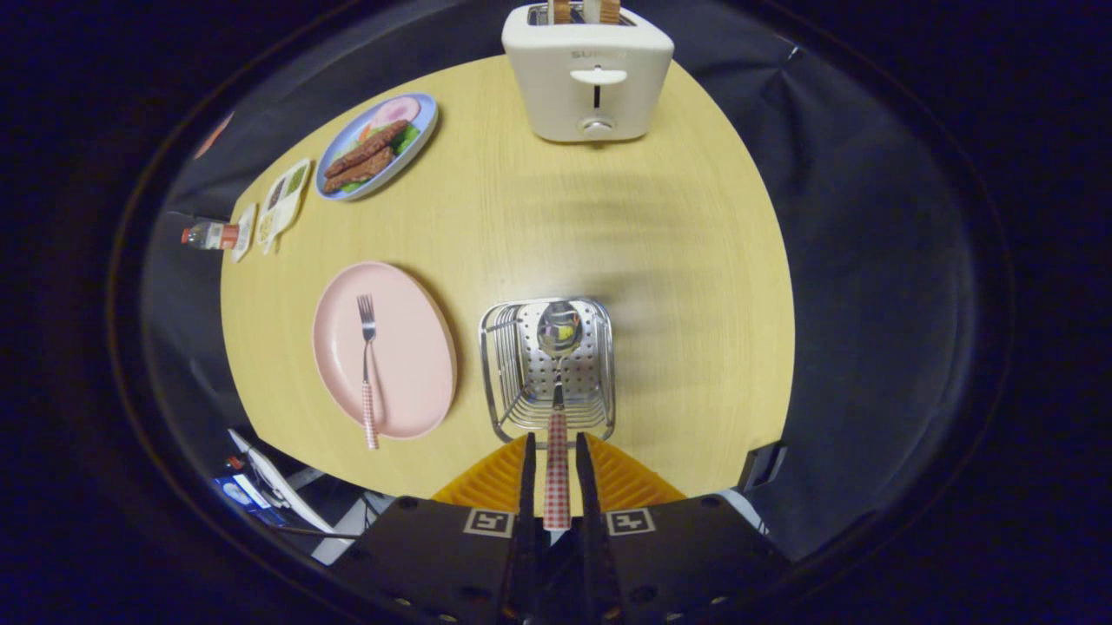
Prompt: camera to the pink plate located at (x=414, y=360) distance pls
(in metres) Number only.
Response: 0.261

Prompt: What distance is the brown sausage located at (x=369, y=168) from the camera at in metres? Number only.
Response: 0.215

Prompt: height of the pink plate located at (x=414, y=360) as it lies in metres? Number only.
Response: 0.020

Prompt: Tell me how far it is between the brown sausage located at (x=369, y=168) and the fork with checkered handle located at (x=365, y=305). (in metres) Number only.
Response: 0.187

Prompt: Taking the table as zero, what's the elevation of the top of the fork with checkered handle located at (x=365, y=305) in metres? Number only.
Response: 0.039

